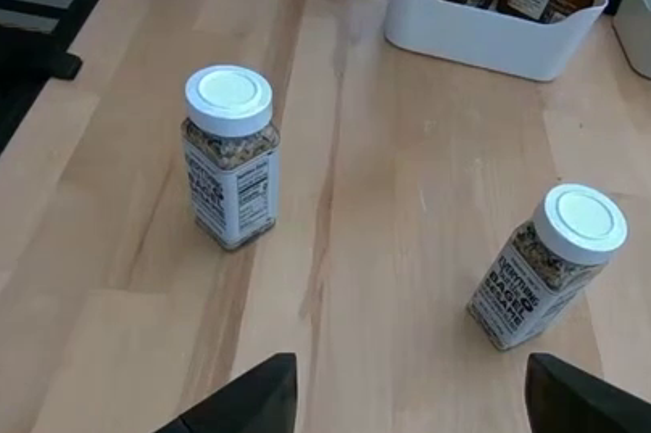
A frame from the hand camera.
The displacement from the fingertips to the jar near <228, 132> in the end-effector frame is 3 inches left, 1 inch up and 7 inches forward.
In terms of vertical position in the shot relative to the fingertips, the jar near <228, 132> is further up.
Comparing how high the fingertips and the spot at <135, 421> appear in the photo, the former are higher.
